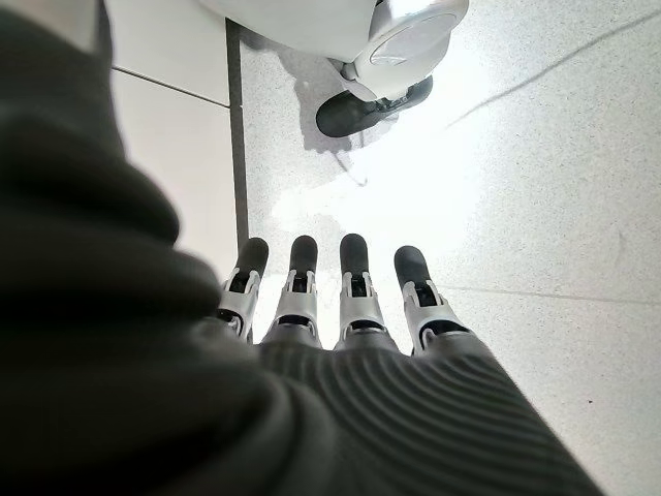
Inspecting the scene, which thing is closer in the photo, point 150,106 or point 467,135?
point 150,106

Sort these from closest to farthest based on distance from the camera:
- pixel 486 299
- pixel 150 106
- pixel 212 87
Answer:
pixel 150 106, pixel 212 87, pixel 486 299

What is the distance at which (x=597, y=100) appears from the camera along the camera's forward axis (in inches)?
17.43

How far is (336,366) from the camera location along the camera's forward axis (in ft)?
0.217

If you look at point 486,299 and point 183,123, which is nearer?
point 183,123

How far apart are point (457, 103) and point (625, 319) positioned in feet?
1.487

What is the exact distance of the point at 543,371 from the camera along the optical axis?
557 mm

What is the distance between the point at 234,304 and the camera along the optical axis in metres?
0.096

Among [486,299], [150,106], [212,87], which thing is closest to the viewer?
[150,106]

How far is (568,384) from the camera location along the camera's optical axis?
549 mm

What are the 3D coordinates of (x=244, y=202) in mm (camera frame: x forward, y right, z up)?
(589, -114, 93)

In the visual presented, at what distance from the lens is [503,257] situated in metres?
0.535

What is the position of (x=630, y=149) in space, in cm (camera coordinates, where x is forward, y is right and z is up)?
(44.5, 48.6, 15.0)

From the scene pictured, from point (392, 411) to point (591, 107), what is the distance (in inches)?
24.20

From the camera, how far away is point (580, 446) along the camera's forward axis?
1.859 ft

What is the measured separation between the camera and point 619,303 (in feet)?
1.628

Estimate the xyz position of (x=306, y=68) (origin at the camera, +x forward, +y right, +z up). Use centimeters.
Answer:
(53.4, 0.4, 31.5)

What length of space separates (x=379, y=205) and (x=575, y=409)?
52.0cm

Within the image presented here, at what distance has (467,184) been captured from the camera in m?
0.523

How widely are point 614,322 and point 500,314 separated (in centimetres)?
17.0

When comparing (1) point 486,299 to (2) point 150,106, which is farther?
(1) point 486,299

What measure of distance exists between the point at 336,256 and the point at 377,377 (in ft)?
1.795

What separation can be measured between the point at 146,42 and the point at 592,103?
0.600 m
